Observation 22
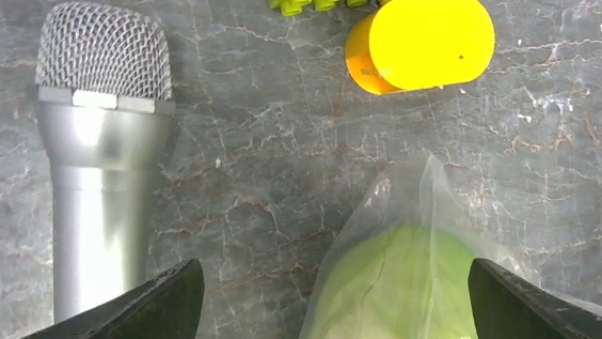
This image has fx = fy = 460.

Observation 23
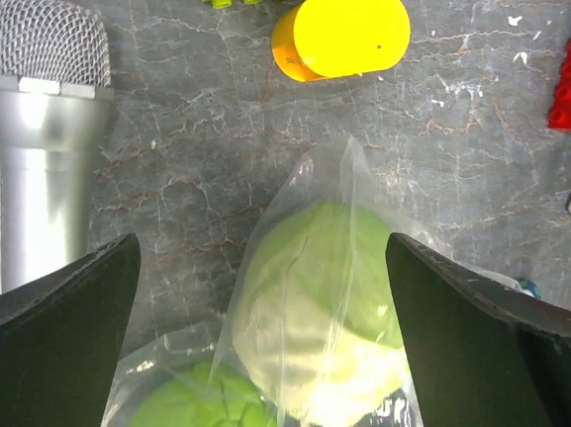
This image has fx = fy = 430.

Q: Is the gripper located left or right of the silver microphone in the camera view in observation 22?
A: right
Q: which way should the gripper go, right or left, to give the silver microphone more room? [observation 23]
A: right
